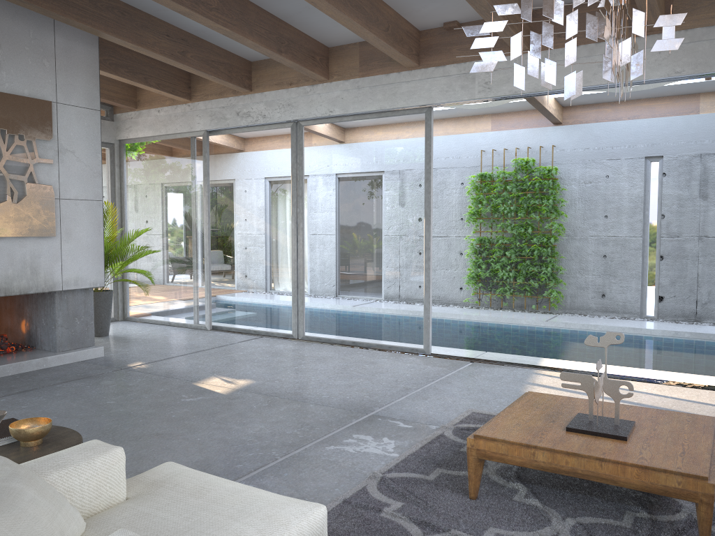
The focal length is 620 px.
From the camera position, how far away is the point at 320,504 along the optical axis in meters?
2.55

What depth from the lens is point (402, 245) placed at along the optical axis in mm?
7024

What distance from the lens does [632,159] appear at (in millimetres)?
9505

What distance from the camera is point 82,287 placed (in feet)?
21.6

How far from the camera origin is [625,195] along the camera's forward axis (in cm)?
959

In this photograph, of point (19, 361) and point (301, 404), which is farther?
point (19, 361)

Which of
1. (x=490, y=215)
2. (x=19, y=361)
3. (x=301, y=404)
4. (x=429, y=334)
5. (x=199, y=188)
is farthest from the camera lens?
(x=490, y=215)

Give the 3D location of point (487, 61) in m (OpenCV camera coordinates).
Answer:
(0.53, -0.85, 2.54)

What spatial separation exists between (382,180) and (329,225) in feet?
2.96

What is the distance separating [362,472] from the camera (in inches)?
142

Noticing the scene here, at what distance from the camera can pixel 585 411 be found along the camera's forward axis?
3.60 m

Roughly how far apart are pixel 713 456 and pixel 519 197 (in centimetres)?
788

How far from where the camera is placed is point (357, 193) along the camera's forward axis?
7300mm

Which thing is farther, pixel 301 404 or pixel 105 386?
pixel 105 386

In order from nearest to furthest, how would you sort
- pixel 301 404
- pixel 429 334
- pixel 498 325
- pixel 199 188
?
pixel 301 404
pixel 429 334
pixel 199 188
pixel 498 325

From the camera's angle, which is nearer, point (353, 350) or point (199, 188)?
point (353, 350)

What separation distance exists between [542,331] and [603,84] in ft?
13.4

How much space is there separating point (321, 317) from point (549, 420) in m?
4.51

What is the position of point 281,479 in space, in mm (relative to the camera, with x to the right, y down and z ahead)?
(-431, 1192, 3494)

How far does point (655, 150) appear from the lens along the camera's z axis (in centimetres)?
933

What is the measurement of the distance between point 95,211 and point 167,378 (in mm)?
2125

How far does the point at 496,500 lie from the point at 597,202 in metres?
7.62

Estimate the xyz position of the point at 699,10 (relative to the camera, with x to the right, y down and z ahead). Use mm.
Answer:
(2897, -2182, 5238)
